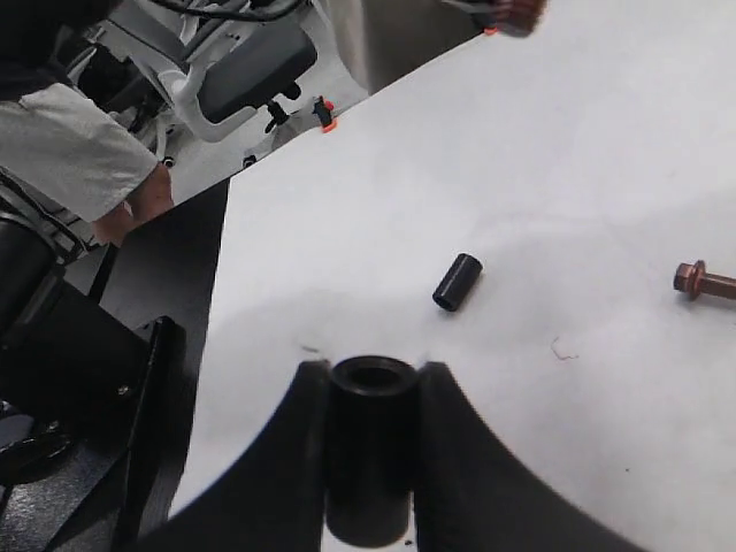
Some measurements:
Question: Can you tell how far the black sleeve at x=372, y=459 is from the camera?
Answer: That's 10.5 cm.

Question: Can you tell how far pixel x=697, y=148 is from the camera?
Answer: That's 34.3 cm.

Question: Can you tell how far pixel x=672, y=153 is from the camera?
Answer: That's 35.0 cm.

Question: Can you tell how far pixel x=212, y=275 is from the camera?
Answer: That's 52.9 cm.

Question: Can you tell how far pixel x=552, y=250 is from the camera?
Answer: That's 34.4 cm.

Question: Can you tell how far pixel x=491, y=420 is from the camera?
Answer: That's 28.8 cm.

